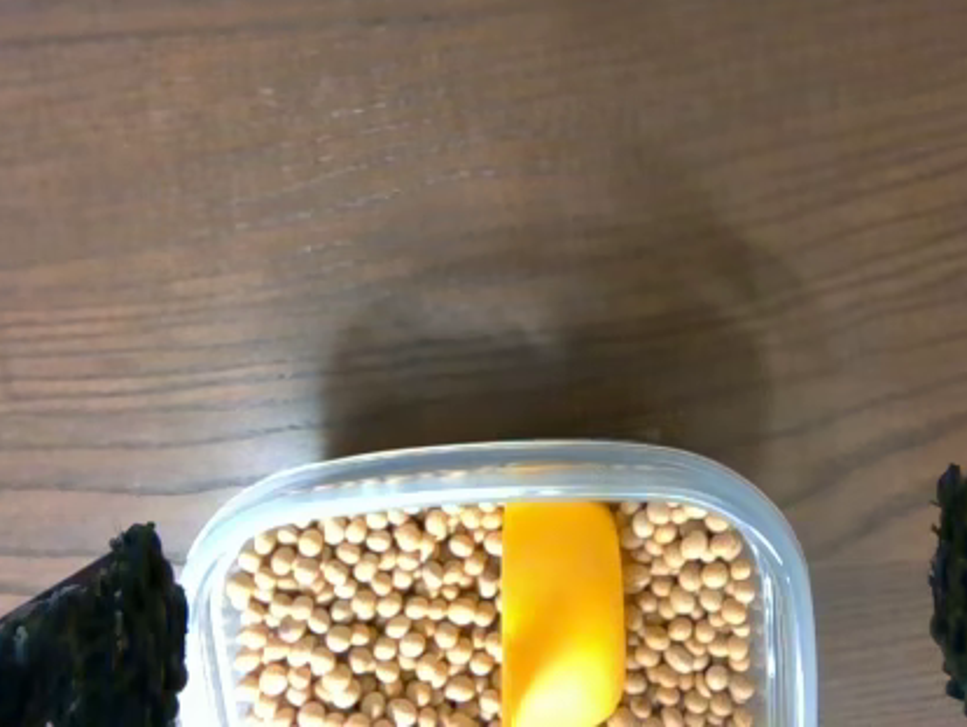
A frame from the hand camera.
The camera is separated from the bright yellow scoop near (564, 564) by 7 inches.
